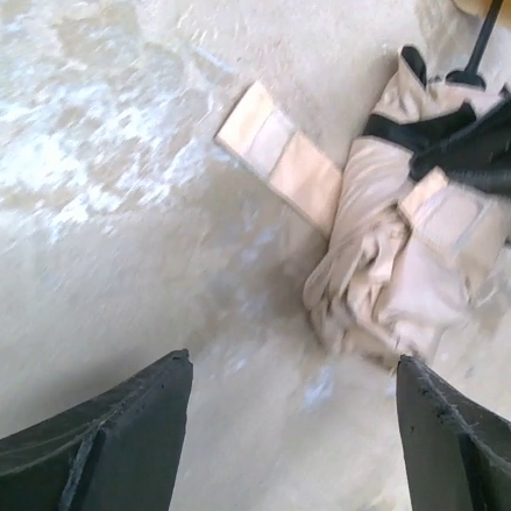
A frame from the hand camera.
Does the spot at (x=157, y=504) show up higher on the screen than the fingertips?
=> no
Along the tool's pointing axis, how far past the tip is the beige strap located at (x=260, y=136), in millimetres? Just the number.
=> 98
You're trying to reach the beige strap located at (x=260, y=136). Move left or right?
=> left
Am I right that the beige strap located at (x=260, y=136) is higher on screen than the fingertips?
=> yes
